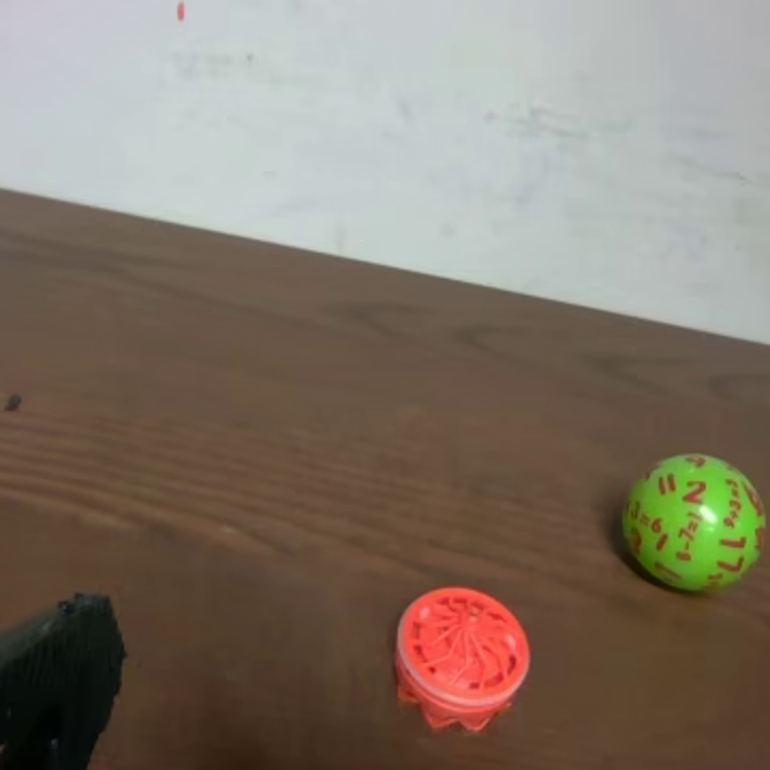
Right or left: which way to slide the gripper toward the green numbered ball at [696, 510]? Looks like right.
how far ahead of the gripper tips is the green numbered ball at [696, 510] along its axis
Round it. 0.19 m from the fingertips.
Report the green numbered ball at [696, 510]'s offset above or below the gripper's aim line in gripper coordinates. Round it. Move the gripper 0.12 m down.
